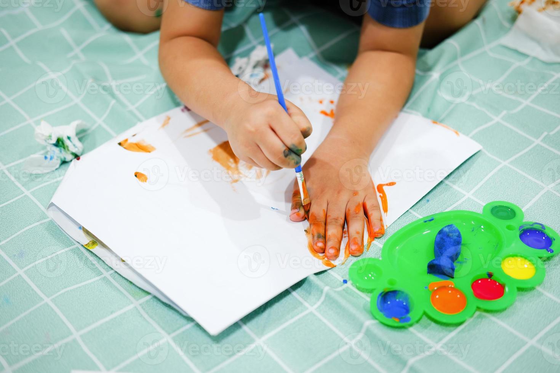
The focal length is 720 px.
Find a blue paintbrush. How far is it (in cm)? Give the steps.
Location: (282, 103)
Edges: (260, 13), (306, 214)
Span in the image = sqrt((306 - 260)^2 + (214 - 13)^2) = 206 px
Physical span ≈ 16.5 cm
Distance from the camera = focal length * physical span / span in the image = 720 * 16.5 / 206 = 57.7 cm
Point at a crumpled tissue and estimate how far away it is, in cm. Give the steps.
Location: (55, 146)
Edges: (27, 170), (83, 122)
Span in the image = sqrt((83 - 27)^2 + (170 - 122)^2) = 74 px
Physical span ≈ 6.9 cm
Distance from the camera = focal length * physical span / span in the image = 720 * 6.9 / 74 = 67.1 cm
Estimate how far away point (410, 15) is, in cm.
67.4
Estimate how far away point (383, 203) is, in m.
0.614
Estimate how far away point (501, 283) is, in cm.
54.5
